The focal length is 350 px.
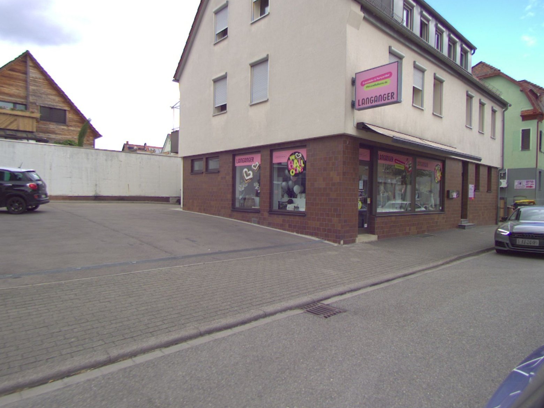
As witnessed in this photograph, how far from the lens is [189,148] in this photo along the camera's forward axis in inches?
625

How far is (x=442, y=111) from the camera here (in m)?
14.8

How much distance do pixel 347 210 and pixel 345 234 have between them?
70 centimetres

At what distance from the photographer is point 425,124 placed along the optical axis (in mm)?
13450

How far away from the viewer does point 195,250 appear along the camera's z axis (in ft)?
25.5

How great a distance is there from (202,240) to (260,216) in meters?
3.92

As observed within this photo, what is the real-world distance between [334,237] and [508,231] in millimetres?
4853

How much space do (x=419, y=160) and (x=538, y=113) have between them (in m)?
21.1

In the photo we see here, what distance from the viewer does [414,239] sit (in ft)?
38.4

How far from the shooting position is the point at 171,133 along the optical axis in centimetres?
1803

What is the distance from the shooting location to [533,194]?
2851 centimetres

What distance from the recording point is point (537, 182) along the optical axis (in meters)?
28.3

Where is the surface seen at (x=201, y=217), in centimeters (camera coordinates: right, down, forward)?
(-277, 52, 1332)

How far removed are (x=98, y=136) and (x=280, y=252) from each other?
2562cm

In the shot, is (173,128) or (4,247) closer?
(4,247)

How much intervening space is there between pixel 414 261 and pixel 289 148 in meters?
5.34

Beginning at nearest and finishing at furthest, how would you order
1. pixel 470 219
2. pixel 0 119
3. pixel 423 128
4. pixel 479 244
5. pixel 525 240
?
pixel 525 240
pixel 479 244
pixel 423 128
pixel 470 219
pixel 0 119

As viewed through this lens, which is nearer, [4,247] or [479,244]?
[4,247]

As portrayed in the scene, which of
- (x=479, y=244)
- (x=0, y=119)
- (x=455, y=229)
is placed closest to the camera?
(x=479, y=244)

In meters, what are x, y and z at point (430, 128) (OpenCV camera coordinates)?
(6.07, -2.80, 13.79)

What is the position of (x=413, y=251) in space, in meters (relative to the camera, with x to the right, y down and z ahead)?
(3.77, 1.23, 9.58)

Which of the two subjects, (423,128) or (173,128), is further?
(173,128)

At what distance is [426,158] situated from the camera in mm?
14236
